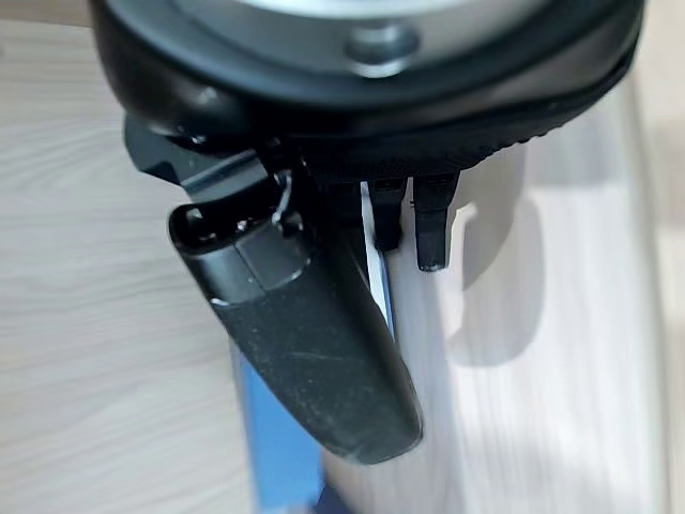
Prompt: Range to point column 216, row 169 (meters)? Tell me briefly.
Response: Around 0.057 meters.

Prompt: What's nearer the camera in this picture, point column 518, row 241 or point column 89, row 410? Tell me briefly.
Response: Going with point column 518, row 241.

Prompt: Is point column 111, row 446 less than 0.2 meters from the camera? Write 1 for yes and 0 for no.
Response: 0

